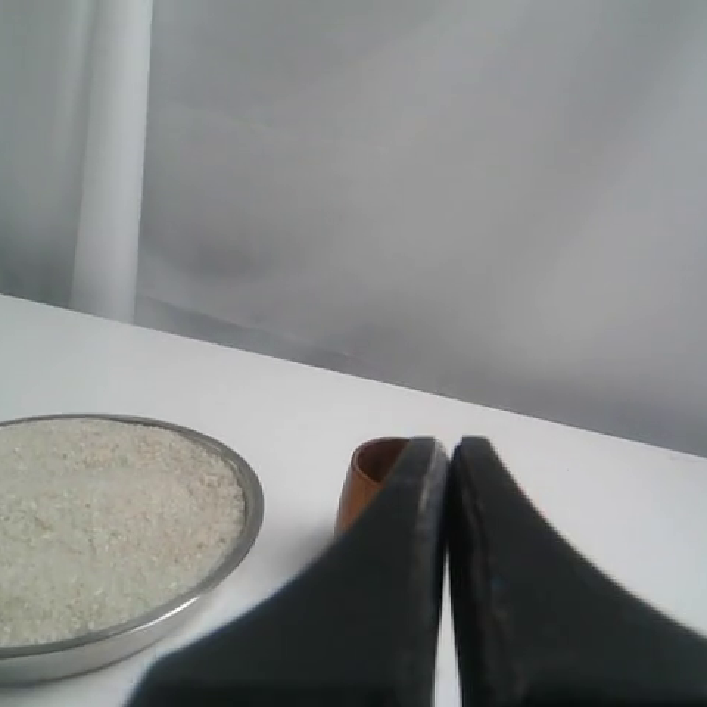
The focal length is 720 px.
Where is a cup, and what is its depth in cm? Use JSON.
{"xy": [374, 457], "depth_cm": 47.8}
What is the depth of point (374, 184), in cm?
82.3
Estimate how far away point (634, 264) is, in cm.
76.8
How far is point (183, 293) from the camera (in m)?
0.929
